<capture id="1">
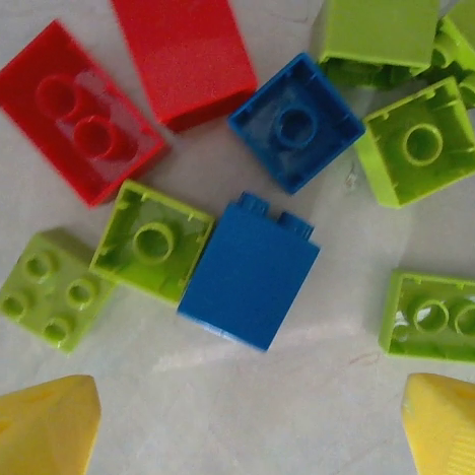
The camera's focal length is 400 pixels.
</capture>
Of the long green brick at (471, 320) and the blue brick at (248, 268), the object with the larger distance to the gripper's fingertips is the long green brick.
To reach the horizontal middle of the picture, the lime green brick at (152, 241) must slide right.
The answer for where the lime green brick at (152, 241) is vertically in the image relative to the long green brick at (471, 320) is up.
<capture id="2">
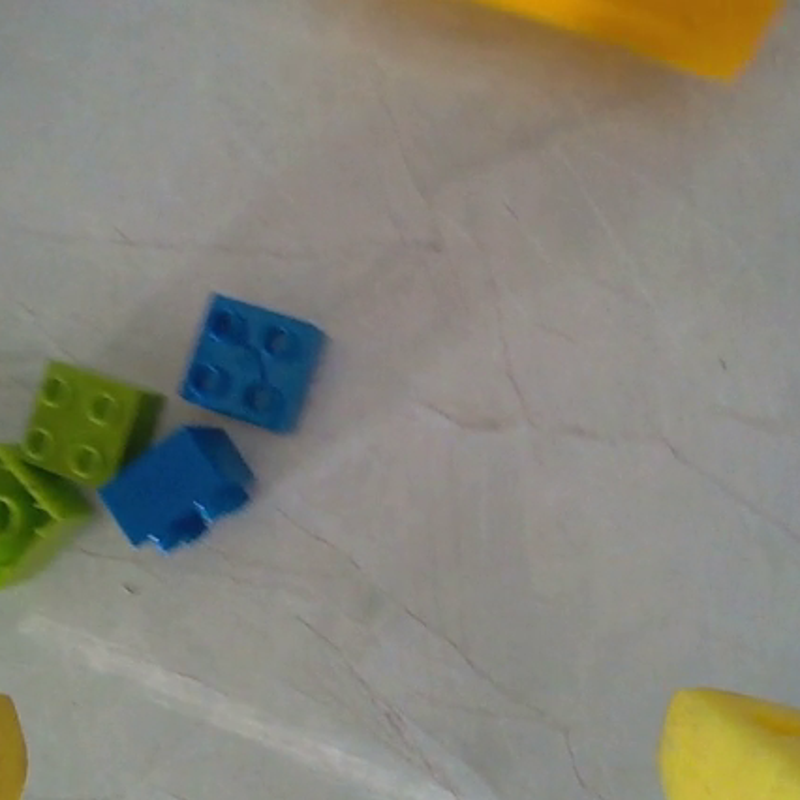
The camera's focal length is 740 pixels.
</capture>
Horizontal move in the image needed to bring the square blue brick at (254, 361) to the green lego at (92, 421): left.
